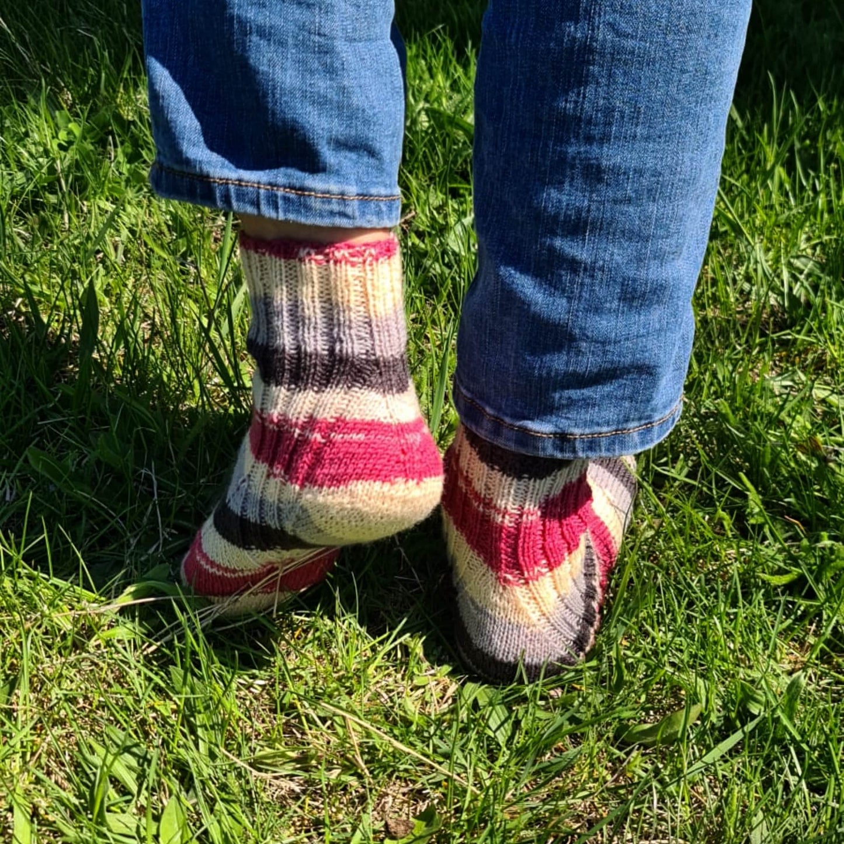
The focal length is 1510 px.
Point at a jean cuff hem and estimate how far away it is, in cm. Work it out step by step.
Pixel: (276, 200)
Endpoints: (149, 181), (399, 218)
Size in the image = √((399 − 149)² + (218 − 181)²) = 253 px
True size ≈ 13.5 cm
Depth = focal length × true size / size in the image = 1510 × 13.5 / 253 = 80.6 cm
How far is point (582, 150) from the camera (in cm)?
77.2
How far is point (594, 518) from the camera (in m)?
1.07
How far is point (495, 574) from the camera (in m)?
1.01
